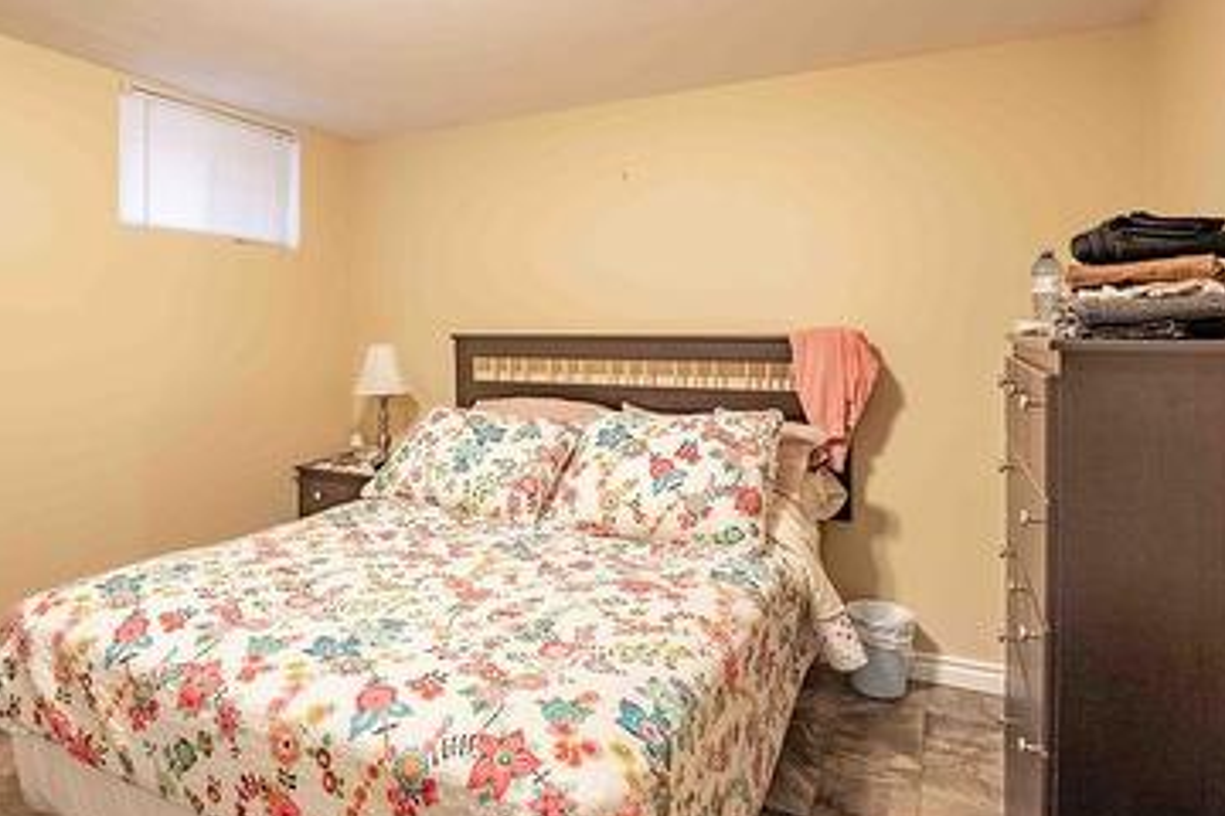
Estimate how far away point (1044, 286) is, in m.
1.78
